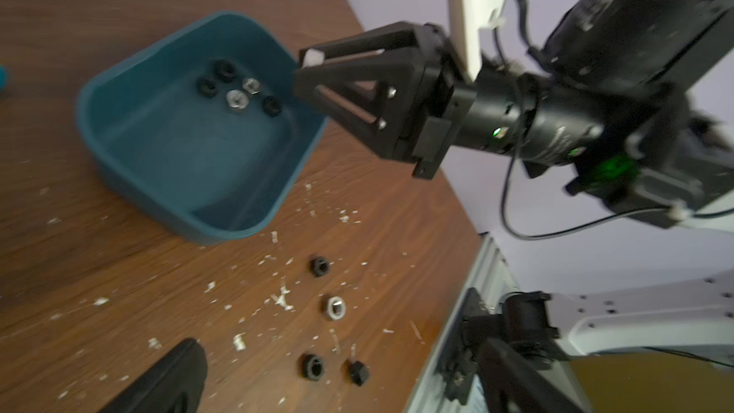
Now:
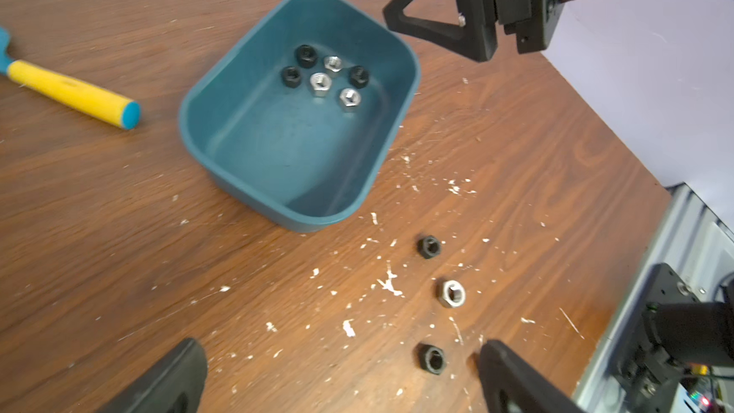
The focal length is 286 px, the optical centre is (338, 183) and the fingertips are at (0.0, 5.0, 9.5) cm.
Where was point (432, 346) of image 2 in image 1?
[314, 356]
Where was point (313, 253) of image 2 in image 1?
[211, 266]
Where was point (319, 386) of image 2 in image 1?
[203, 402]
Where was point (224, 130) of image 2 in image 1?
[124, 125]
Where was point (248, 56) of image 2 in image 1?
[166, 57]
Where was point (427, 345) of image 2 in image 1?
[309, 355]
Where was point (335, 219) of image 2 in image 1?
[243, 234]
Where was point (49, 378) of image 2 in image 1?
out of view
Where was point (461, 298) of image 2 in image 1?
[341, 312]
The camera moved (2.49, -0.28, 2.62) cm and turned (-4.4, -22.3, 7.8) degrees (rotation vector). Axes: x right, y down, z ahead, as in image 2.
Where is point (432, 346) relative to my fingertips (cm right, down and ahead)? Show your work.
In image 1: (314, 356)
Lens distortion: small, but non-square pixels can throw off triangulation
Depth by eye ≈ 26.5 cm
Right of the camera ≈ 8.8 cm
Down from the camera ≈ 14.1 cm
Offset = (right, down, depth) − fingertips = (8.8, 14.1, 26.5) − (0.0, 5.0, 9.5) = (8.8, 9.1, 17.0) cm
Between the fingers? no
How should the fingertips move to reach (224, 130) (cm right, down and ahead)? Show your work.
In image 1: (124, 125)
Lens distortion: small
Without the rotation = (124, 125) rotated by (4.4, 22.3, -7.8) degrees = (256, 132)
Parallax in x = 256 − 224 = 32 px
Pixels from centre = 256 − 338 = -82 px
Depth = (focal length × move right − pixels from centre × move ahead) / parallax = (286 × 2.49 − (-82) × 2.62) / 32 = (712.14 − (-214.84)) / 32 = 926.98 / 32 = 29.0 cm
Right of the camera ≈ -11.5 cm
Down from the camera ≈ -5.0 cm
Offset = (right, down, depth) − fingertips = (-11.5, -5.0, 29.0) − (0.0, 5.0, 9.5) = (-11.5, -10.0, 19.5) cm
Between the fingers? no
